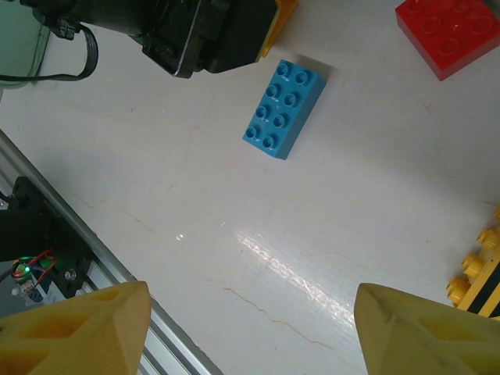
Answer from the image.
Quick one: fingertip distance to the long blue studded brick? Around 157mm
